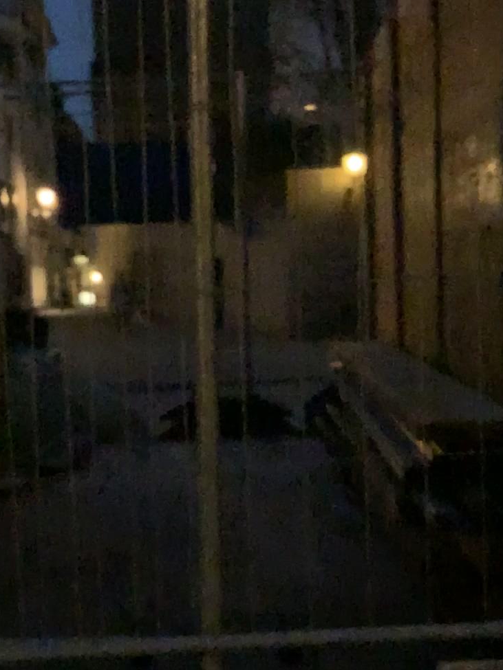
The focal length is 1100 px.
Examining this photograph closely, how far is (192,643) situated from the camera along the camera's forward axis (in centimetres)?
188

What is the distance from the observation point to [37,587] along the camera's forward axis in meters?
3.28

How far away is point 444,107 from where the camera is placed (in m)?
4.21

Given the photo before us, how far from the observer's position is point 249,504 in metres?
4.14

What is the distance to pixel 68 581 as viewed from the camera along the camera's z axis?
3306mm
